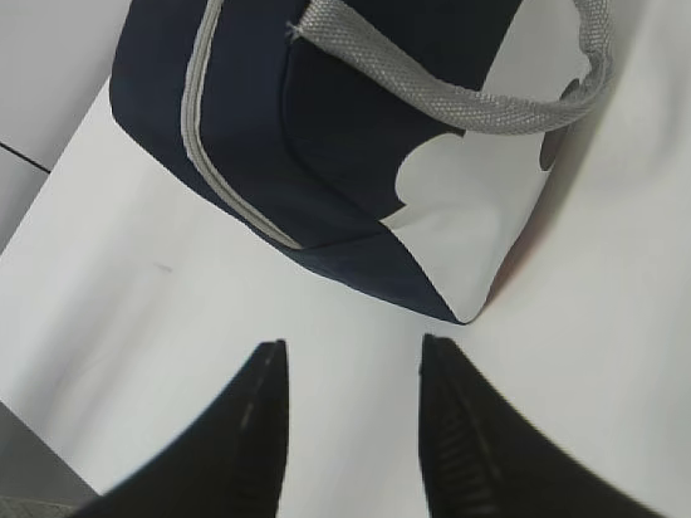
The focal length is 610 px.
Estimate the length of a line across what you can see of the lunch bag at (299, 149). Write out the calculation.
Actual span ≈ 21.5 cm
Edges: (146, 149), (549, 149)
Span in the image = 549 − 146 = 403 px
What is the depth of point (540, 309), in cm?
35.2
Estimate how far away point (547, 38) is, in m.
0.299
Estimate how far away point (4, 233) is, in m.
0.806
